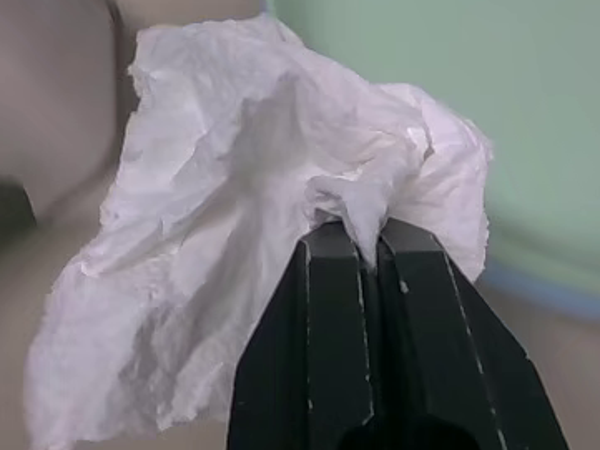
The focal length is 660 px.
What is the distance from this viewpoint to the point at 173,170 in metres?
0.099

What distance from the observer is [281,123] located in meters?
0.105

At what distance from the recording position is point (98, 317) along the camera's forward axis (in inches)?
3.54

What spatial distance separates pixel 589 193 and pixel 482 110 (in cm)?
4.1

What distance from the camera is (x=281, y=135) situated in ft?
0.346

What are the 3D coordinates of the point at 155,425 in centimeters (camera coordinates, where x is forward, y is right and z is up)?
(9.3, -2.0, -2.8)

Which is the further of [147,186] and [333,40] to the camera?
[333,40]

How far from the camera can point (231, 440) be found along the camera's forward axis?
63 millimetres

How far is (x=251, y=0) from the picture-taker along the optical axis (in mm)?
213

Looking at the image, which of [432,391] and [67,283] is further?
[67,283]

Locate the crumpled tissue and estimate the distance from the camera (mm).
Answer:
(256, 226), 103 mm

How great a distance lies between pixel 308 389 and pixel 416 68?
162 millimetres

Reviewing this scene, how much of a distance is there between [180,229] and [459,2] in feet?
0.573

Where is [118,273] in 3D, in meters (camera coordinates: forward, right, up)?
(0.093, -0.026, -0.007)

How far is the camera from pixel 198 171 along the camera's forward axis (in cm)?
9.8

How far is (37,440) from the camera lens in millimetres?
89

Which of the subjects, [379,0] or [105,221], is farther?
[379,0]
